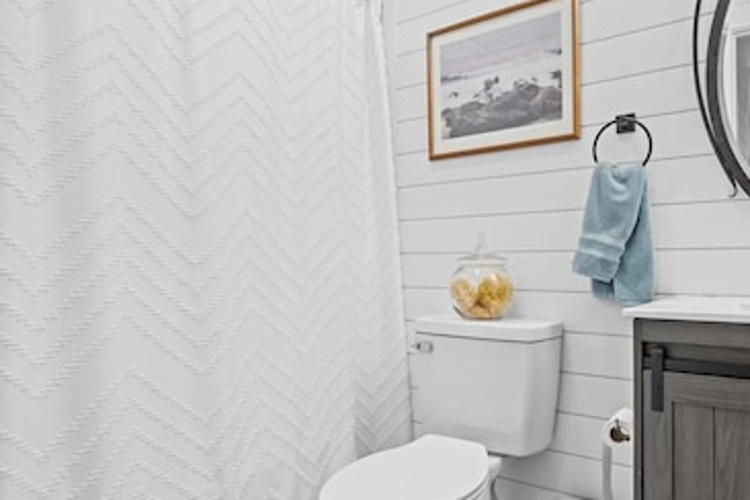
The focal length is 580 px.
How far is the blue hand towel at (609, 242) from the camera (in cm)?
158.7
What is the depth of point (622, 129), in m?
1.628
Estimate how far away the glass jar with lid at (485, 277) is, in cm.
185.0
